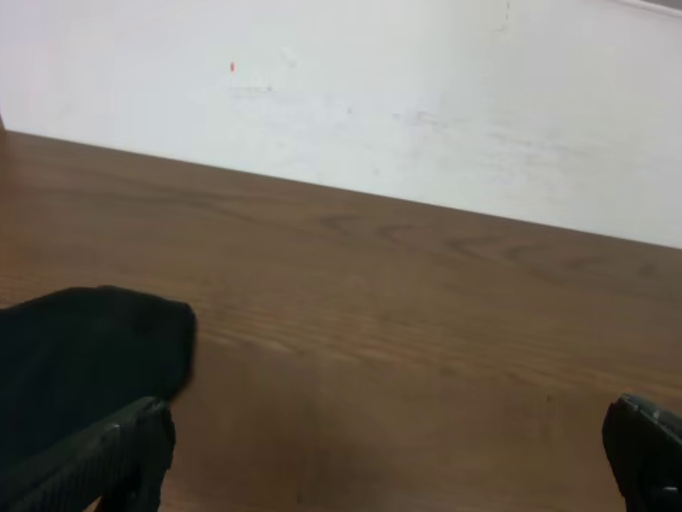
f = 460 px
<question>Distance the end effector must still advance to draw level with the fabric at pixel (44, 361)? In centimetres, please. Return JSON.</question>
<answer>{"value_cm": 23.2}</answer>
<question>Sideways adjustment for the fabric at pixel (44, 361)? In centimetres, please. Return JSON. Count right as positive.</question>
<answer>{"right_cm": -28.9}</answer>
